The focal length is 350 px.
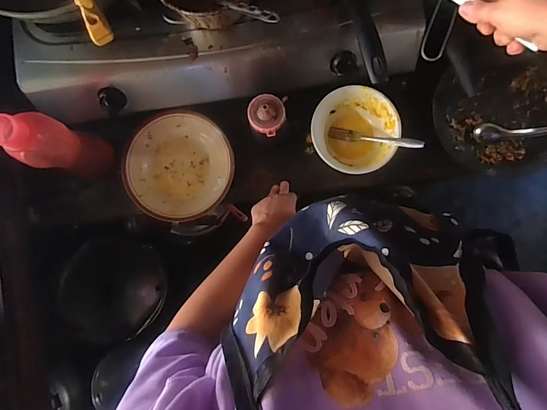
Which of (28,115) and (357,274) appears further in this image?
(28,115)

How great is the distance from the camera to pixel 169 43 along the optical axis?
60.1 cm

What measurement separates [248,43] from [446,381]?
567 mm

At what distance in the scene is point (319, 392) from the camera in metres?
0.23

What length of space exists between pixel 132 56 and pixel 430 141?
55.7 centimetres

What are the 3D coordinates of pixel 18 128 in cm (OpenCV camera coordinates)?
(-35.1, -10.6, 49.9)

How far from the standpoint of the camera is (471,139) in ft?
2.12

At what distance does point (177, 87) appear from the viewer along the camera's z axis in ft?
2.12

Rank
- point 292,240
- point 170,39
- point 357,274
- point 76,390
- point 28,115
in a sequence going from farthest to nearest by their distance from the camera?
point 76,390 > point 170,39 > point 28,115 > point 292,240 > point 357,274

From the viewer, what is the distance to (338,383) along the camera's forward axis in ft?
0.78

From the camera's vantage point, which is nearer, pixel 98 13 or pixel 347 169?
pixel 98 13

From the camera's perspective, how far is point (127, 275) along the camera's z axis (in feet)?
4.17

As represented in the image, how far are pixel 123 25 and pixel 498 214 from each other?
1.52 meters

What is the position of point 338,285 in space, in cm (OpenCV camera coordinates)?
(5.2, 6.4, 28.3)

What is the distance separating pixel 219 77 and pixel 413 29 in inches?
13.63

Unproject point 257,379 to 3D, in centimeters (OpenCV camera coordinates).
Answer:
(-1.0, 11.3, 23.4)

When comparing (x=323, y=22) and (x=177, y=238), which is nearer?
(x=323, y=22)

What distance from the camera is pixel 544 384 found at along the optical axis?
0.20 m

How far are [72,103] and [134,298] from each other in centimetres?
82.2

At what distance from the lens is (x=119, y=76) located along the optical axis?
2.100 feet

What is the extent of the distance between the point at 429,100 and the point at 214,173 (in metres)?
0.43

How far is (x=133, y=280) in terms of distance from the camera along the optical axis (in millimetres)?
1277

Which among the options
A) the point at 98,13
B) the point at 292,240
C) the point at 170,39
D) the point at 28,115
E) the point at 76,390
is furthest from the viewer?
the point at 76,390
